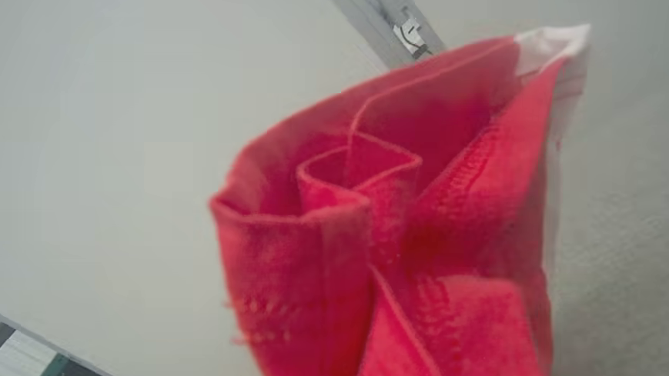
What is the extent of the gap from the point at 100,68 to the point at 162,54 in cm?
10.6

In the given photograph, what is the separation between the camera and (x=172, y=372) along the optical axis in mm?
884

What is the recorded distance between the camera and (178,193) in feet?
2.24

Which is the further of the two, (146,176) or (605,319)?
(146,176)

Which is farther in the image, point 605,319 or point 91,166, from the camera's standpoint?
point 91,166

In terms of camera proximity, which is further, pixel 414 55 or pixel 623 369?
pixel 414 55

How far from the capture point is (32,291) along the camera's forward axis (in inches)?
32.37

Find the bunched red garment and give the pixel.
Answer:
[402, 291]

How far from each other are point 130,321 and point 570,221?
89.8cm

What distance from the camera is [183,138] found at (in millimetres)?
642

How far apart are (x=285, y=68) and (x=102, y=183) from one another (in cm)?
39.9

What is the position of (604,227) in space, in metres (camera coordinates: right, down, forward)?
(0.148, 0.021, 0.204)

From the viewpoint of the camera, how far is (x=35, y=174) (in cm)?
69.9

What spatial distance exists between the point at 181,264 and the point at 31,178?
30.2 cm

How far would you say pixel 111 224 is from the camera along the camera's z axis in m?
0.72

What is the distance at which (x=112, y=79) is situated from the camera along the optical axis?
618 mm

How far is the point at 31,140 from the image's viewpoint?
0.67 meters

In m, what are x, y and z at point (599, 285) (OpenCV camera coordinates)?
(0.131, 0.048, 0.179)
